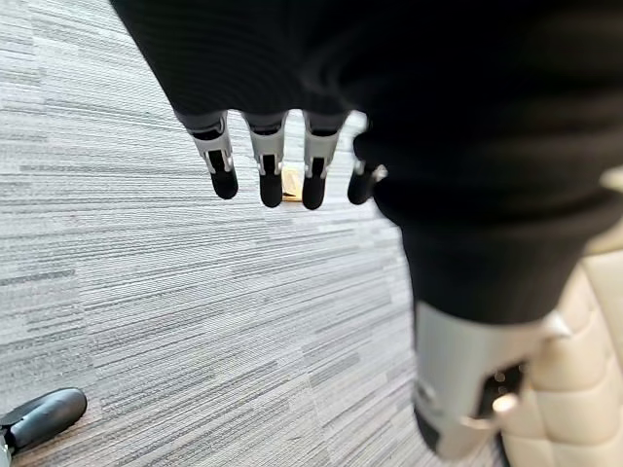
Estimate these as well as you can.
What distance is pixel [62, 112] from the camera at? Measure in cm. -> approximately 55.9 centimeters
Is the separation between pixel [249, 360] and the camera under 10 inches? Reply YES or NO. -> NO
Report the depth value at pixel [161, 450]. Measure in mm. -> approximately 557 millimeters
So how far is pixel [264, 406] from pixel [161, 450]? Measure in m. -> approximately 0.215 meters
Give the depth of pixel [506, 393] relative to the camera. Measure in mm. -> approximately 48 millimeters
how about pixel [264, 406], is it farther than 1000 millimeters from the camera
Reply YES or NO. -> NO
